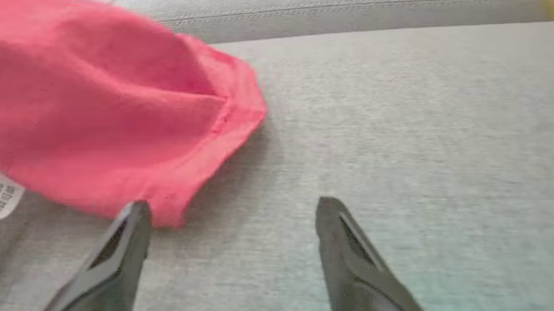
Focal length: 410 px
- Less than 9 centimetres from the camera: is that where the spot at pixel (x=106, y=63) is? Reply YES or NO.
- NO
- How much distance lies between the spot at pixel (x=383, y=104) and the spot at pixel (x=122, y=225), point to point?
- approx. 14 centimetres
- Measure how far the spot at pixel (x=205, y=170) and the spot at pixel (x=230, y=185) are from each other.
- approx. 2 centimetres
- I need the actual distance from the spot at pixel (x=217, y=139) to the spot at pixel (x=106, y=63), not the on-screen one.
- approx. 5 centimetres
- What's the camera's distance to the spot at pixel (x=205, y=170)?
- approx. 14 centimetres
